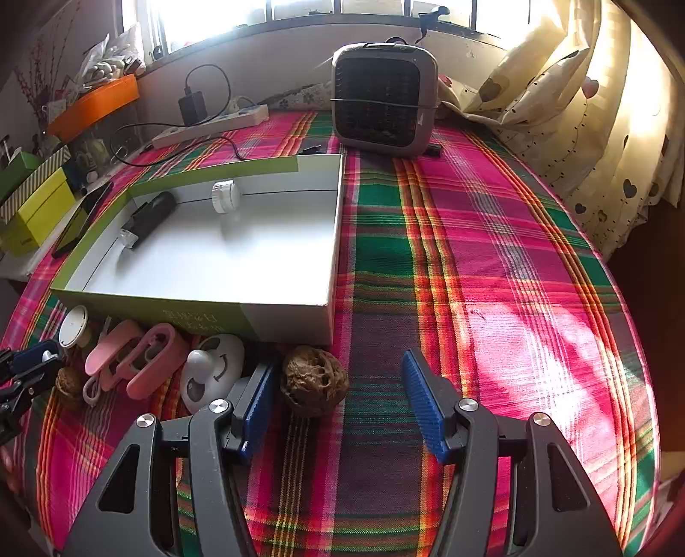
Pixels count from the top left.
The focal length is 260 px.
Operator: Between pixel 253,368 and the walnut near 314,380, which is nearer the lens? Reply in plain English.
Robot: The walnut near 314,380.
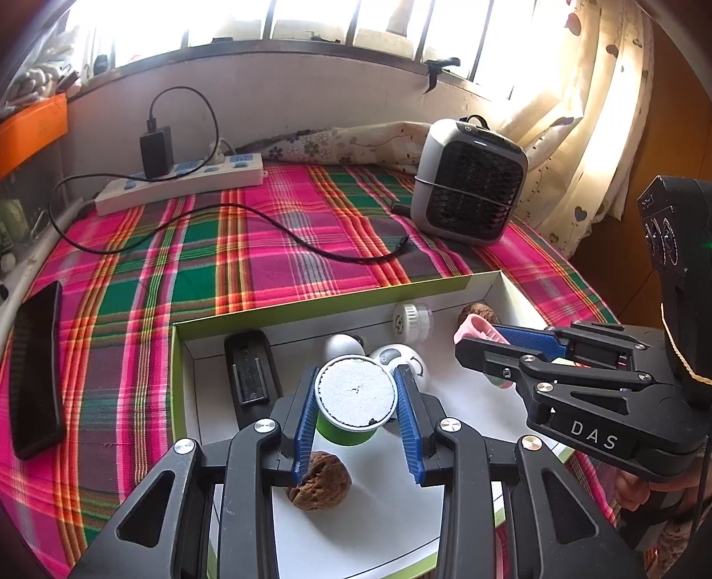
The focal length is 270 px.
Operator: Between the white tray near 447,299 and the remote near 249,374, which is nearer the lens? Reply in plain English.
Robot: The remote.
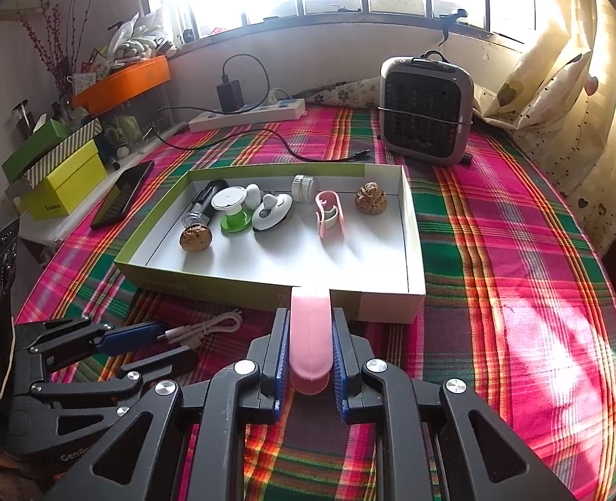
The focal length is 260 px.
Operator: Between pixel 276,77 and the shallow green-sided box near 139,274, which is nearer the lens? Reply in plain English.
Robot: The shallow green-sided box near 139,274.
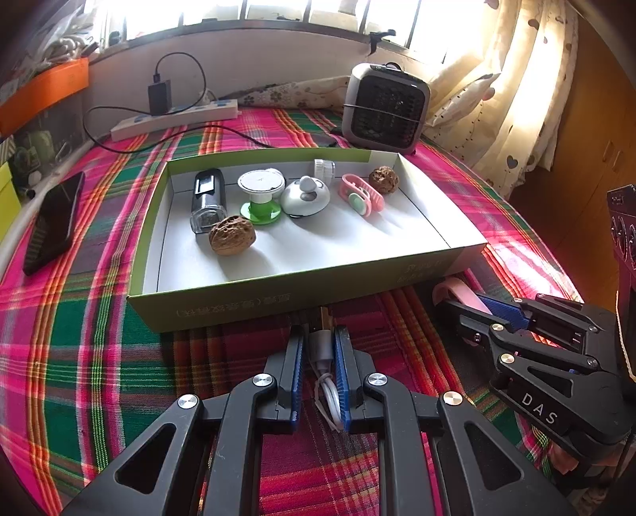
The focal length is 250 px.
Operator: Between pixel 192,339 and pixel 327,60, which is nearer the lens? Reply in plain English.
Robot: Pixel 192,339.
